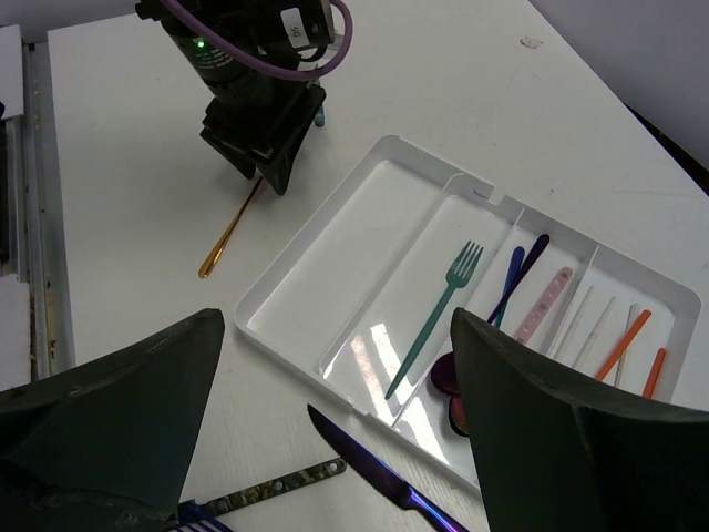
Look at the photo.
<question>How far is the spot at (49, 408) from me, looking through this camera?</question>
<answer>7 centimetres</answer>
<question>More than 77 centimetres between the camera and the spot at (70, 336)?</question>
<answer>no</answer>
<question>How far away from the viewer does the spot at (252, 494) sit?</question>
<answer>35 centimetres</answer>
